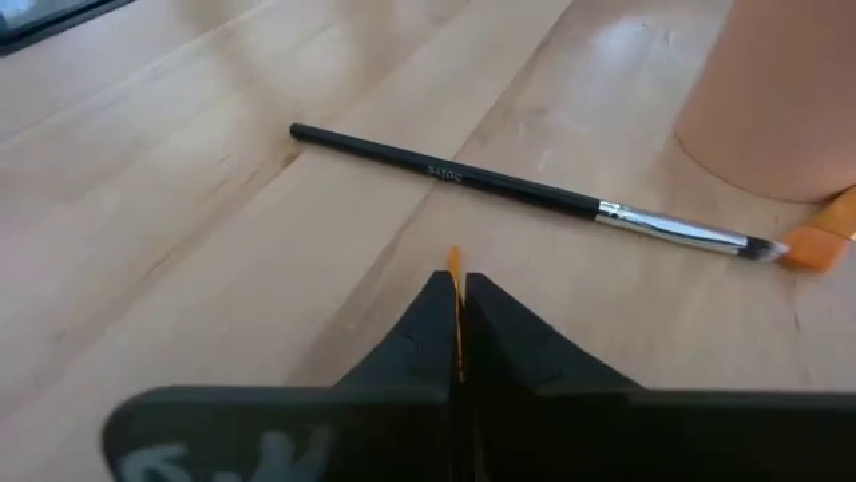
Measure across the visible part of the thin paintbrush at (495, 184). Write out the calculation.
Physical size ≈ 13.8 cm
Edges: (290, 133), (781, 255)
Apparent size = √((781 − 290)² + (255 − 133)²) = 506 px
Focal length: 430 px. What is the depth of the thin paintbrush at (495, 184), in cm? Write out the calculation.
Distance = focal length × physical size ÷ apparent size = 430 × 13.8 ÷ 506 = 11.7 cm
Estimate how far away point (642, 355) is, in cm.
9.3
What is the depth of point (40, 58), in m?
0.16
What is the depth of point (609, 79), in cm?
15.6
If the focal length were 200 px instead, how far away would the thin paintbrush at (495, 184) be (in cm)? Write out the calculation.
Distance = focal length × physical size ÷ apparent size = 200 × 13.8 ÷ 506 = 5.5 cm
